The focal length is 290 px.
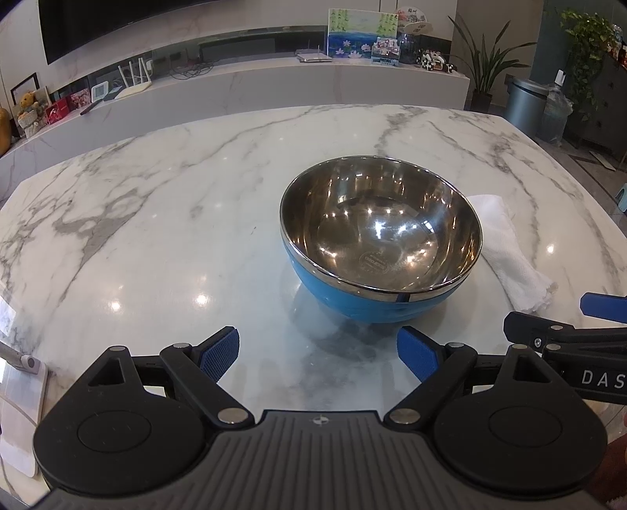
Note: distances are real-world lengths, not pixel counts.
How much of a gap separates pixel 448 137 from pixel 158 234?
1.436ft

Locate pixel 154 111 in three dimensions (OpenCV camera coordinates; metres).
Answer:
(-0.800, -0.728, 1.124)

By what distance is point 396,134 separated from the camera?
1.325 feet

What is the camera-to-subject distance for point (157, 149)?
0.38 meters

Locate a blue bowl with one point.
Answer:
(380, 239)

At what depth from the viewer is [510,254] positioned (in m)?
0.21

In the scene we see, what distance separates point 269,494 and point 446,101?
174.9 cm

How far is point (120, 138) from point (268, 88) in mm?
817

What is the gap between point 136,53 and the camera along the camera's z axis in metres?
1.03

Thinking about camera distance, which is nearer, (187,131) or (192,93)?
(187,131)

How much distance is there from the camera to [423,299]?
14.2 cm

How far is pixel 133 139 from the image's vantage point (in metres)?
0.42

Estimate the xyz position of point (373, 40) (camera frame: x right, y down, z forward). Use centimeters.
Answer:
(29.2, -118.4, 122.4)

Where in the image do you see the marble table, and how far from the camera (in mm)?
[157,235], 258 mm

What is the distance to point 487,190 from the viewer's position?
31.9cm

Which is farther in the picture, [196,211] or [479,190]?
[479,190]

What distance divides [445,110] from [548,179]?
256 millimetres

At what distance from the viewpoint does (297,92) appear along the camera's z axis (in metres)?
1.23

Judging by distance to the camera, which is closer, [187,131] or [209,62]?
[187,131]
